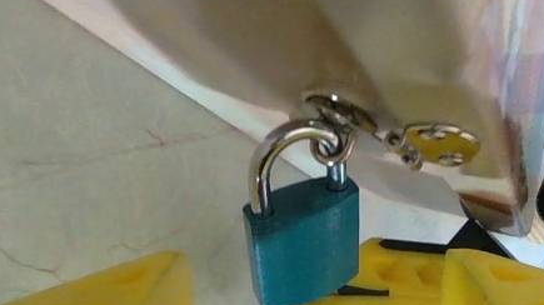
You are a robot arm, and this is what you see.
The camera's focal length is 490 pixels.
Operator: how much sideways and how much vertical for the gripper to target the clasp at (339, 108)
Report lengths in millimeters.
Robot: 5 millimeters to the right / 28 millimeters up
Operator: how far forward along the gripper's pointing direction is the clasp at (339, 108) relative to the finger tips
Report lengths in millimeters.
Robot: 15 millimeters
